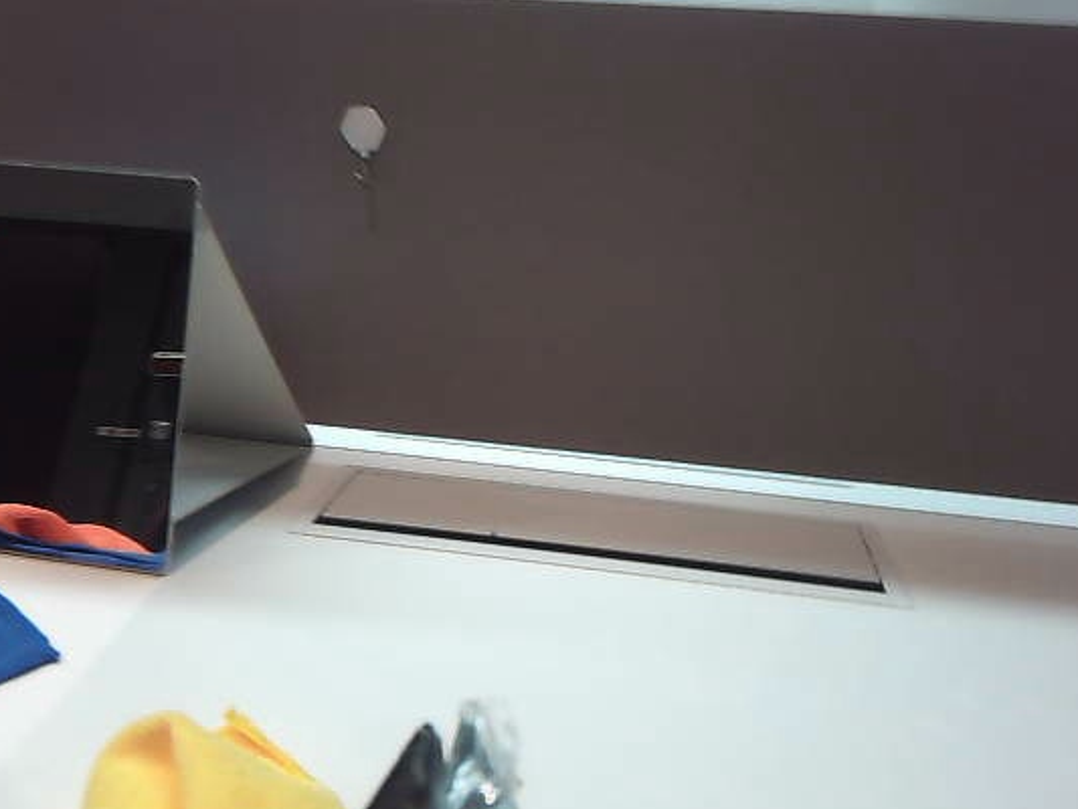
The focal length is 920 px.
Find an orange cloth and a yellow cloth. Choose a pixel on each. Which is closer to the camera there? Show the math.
Orange cloth: at (21, 518), depth: about 54.9 cm
Yellow cloth: at (183, 795), depth: about 30.4 cm
Depths: 30.4 < 54.9
Closer to the camera: yellow cloth
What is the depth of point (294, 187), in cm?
67.3
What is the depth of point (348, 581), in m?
0.54
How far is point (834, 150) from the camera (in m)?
0.61
